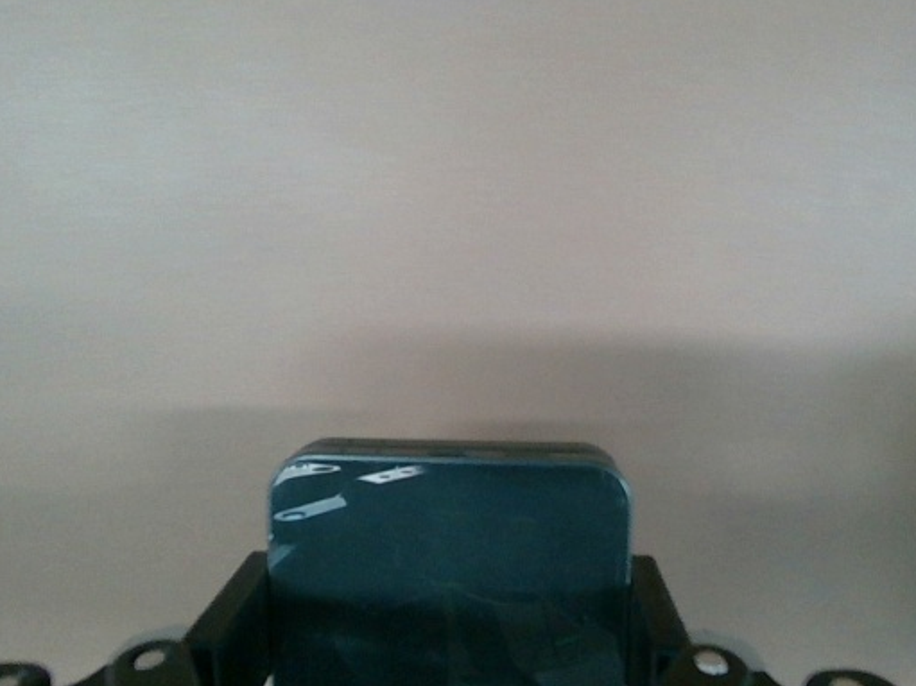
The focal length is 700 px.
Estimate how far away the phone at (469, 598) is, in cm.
13.8
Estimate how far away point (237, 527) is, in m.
0.237
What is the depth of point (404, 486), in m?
0.134
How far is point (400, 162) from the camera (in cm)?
22.9
